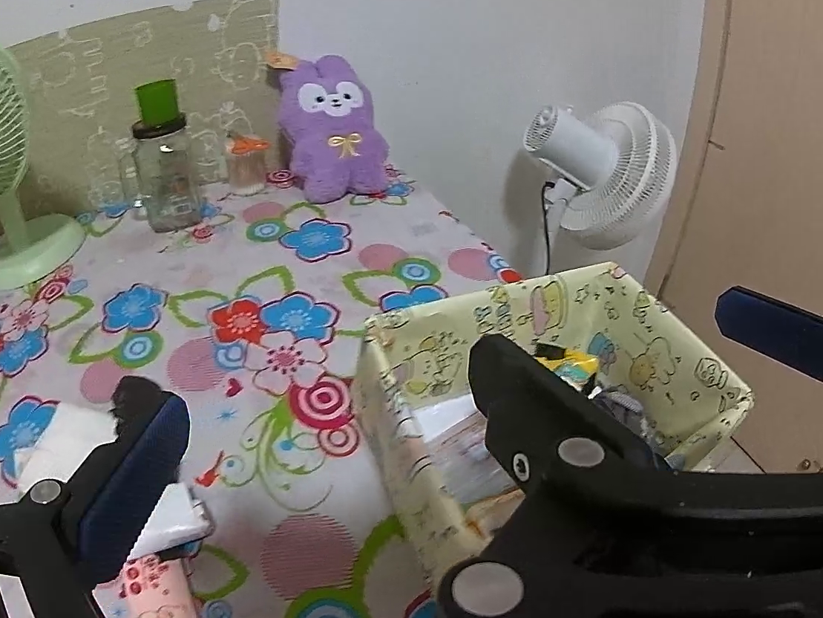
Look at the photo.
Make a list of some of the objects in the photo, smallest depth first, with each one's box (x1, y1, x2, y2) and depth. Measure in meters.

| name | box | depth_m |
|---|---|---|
| white plastic package | [16, 403, 213, 559] | 0.205 |
| glass jar | [132, 115, 202, 232] | 0.515 |
| purple plush toy | [278, 55, 388, 204] | 0.583 |
| white electric fan | [523, 102, 677, 251] | 0.705 |

